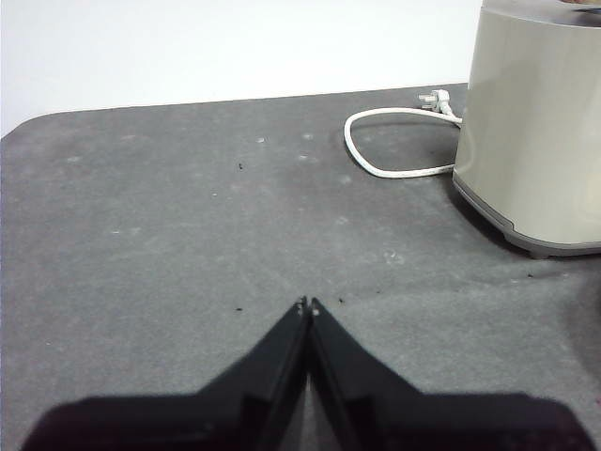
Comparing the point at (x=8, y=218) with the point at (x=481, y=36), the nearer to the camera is the point at (x=481, y=36).
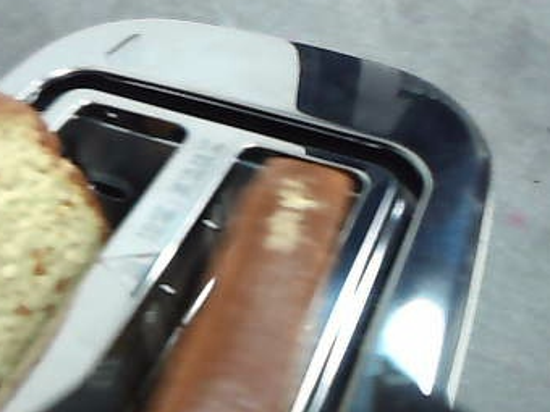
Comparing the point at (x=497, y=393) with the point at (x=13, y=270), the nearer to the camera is the point at (x=13, y=270).
